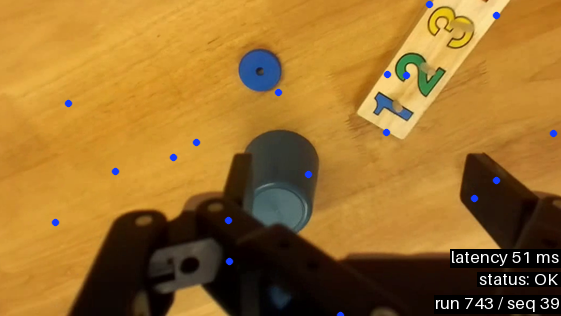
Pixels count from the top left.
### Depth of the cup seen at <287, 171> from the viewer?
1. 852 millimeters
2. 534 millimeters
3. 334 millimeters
3

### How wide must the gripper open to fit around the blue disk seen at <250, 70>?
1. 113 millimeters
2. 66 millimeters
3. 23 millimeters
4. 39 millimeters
4

